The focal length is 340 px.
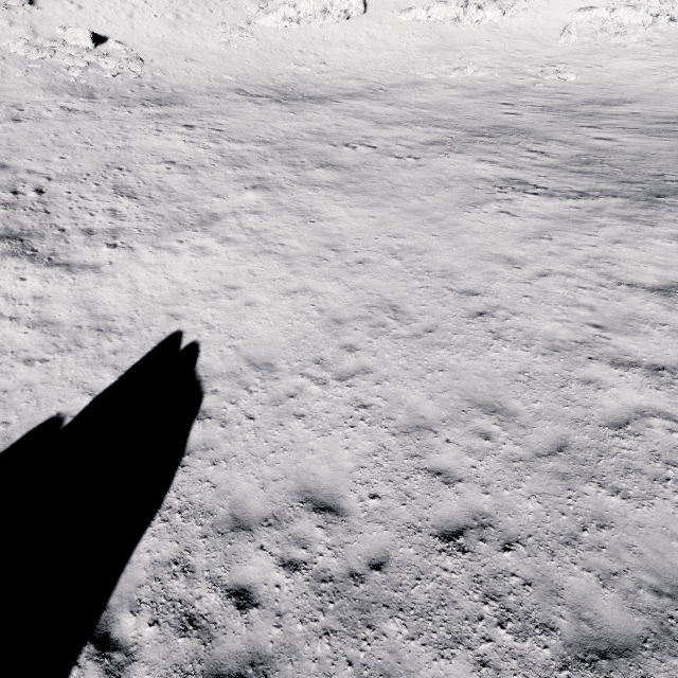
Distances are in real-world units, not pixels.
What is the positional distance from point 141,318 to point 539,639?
1227 cm

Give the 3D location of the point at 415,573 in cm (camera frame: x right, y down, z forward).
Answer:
(127, 389, 561)

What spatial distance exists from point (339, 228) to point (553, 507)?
11575mm

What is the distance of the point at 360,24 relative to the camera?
126 feet

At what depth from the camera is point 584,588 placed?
5121 millimetres

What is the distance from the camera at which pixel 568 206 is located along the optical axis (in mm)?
13320

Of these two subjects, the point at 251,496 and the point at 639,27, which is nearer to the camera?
the point at 251,496

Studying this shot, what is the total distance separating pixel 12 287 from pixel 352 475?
1362 centimetres

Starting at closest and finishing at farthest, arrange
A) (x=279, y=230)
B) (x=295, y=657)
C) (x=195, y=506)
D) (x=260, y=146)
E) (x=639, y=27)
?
1. (x=295, y=657)
2. (x=195, y=506)
3. (x=279, y=230)
4. (x=260, y=146)
5. (x=639, y=27)

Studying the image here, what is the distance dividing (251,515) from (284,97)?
104 feet

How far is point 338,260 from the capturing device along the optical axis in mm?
12477

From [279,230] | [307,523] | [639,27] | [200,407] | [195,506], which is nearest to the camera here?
[307,523]

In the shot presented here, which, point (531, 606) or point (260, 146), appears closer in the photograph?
point (531, 606)

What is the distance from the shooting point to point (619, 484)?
610 centimetres

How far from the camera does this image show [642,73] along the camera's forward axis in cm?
3031

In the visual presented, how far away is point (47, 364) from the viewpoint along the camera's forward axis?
9.86m

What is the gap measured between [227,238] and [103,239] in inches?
201

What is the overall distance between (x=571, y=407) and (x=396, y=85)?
34146 millimetres

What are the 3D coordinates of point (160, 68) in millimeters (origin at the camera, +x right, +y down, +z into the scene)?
(-16323, -24752, 31000)

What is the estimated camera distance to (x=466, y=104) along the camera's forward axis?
88.0ft

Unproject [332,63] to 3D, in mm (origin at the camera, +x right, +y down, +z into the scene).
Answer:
(-706, -28289, 34750)

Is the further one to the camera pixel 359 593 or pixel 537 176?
pixel 537 176

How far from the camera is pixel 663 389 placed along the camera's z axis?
23.9ft
